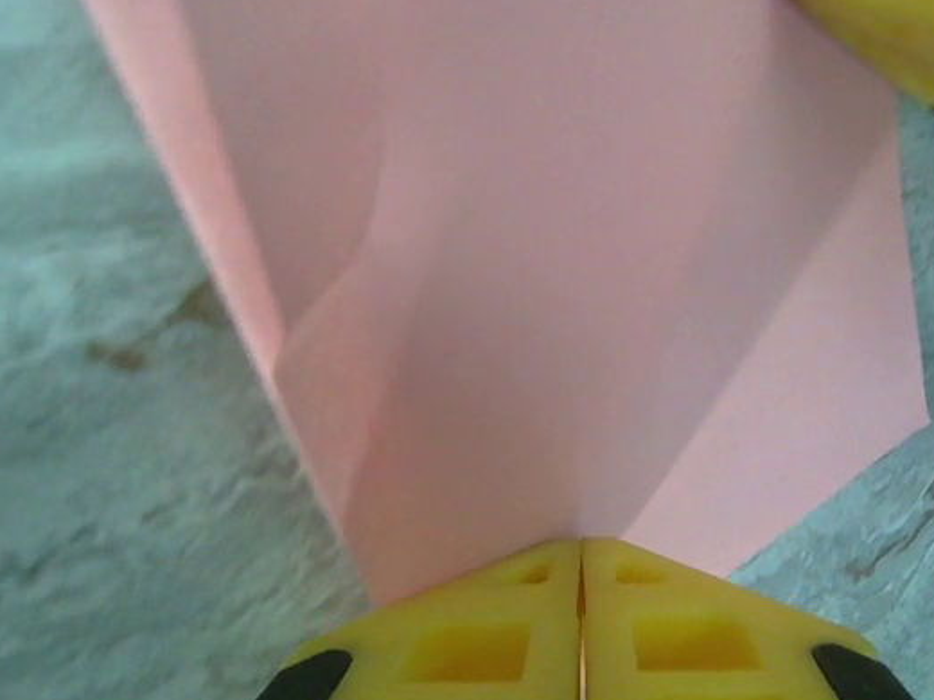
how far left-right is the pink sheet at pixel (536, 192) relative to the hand 0.005 meters to the left
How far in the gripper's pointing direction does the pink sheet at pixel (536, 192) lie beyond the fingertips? 0.007 meters
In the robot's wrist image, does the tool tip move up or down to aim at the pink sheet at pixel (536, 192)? up
